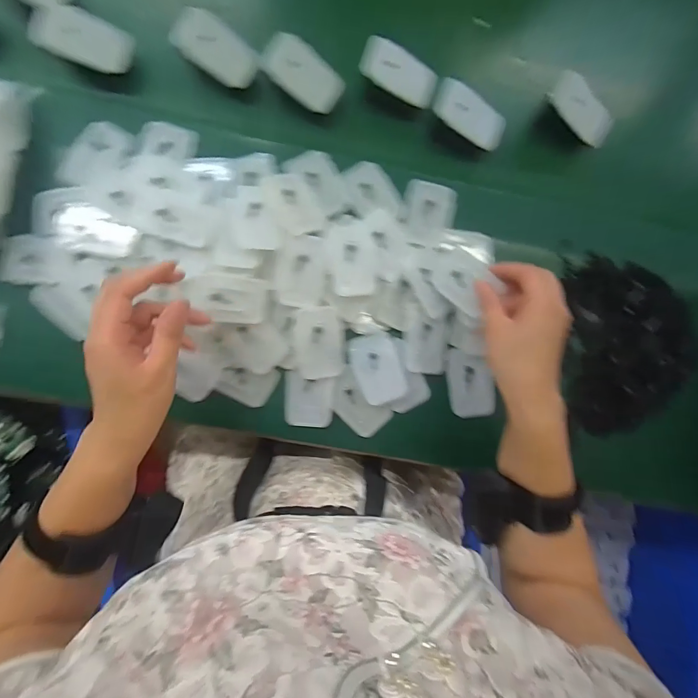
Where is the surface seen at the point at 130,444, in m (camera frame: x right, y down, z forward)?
(-0.155, 0.067, 0.267)

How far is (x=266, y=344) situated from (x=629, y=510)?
0.71 m

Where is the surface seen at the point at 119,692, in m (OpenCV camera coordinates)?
(-0.099, 0.148, 0.162)

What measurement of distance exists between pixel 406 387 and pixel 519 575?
0.20 m

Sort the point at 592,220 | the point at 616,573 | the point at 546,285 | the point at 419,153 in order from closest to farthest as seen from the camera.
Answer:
the point at 546,285 < the point at 419,153 < the point at 616,573 < the point at 592,220

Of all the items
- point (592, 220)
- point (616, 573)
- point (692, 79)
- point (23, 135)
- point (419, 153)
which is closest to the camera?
point (23, 135)

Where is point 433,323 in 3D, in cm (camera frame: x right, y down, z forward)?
(8.7, -2.7, 38.8)

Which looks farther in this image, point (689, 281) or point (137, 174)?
point (689, 281)

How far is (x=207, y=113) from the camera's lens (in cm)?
40.6

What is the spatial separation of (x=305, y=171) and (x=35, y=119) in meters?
0.26

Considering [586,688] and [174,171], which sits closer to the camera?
[586,688]

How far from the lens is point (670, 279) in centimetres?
113.5

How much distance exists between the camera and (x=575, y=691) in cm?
19.2

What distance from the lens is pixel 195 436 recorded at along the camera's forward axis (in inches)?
19.78

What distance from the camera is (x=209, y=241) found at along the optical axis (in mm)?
354

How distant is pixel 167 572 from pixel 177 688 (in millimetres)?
58

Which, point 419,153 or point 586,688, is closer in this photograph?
point 586,688

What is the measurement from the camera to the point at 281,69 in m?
0.35

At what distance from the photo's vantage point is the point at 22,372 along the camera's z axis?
368 millimetres

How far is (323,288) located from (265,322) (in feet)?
0.21

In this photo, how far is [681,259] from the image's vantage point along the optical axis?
1.09 m

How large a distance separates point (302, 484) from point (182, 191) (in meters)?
0.31

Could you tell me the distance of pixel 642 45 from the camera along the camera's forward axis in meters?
1.14
